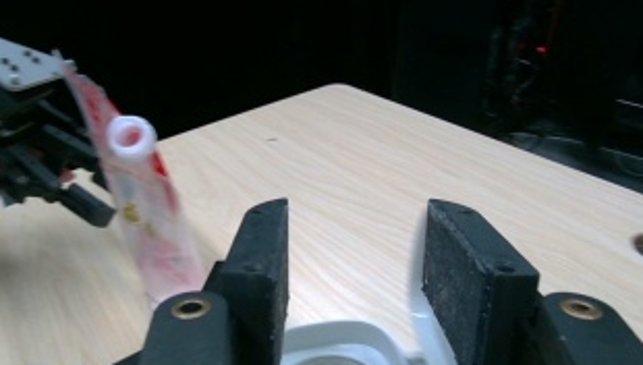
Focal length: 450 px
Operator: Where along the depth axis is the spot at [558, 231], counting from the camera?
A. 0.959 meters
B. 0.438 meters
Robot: B
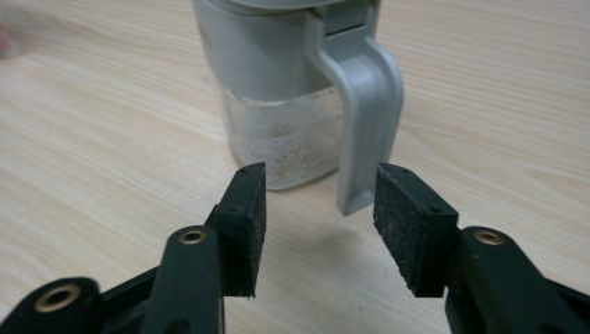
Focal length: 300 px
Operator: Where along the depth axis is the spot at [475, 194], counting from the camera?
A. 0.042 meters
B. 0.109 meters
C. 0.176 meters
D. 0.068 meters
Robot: C
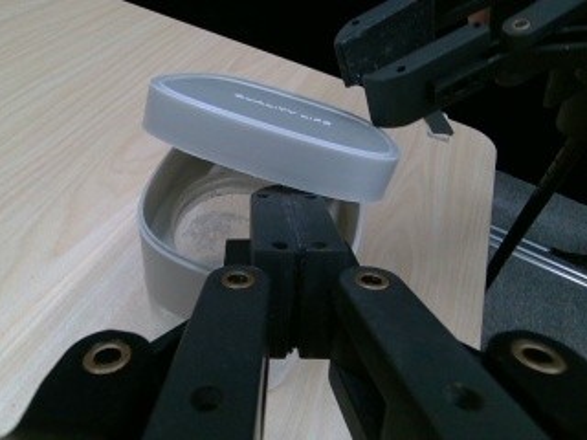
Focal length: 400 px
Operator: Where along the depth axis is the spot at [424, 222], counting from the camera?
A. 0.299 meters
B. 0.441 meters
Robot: A
